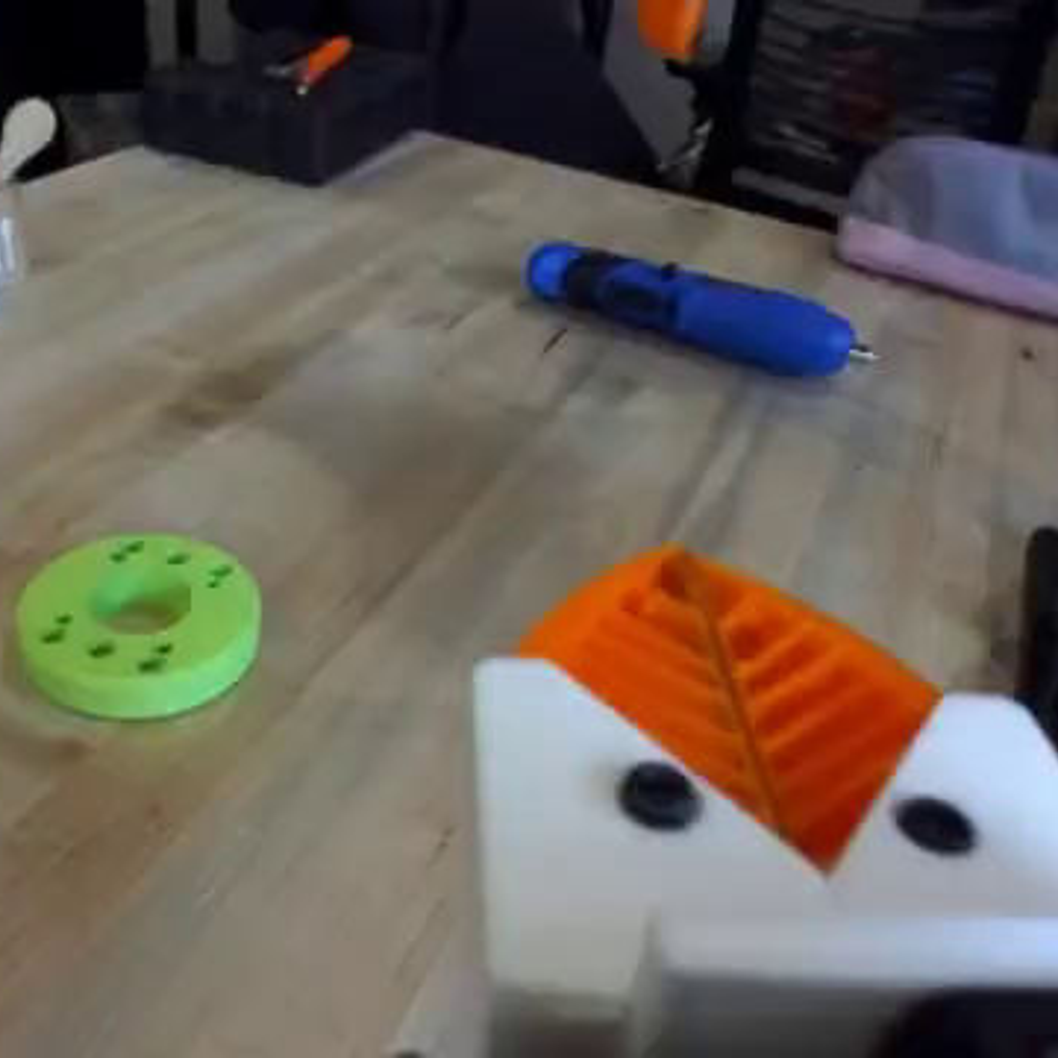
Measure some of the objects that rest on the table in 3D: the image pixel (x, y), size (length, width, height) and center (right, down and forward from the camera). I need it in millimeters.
1. lime green ring: [119, 627]; [87, 79, 22]; [-144, 39, 387] mm

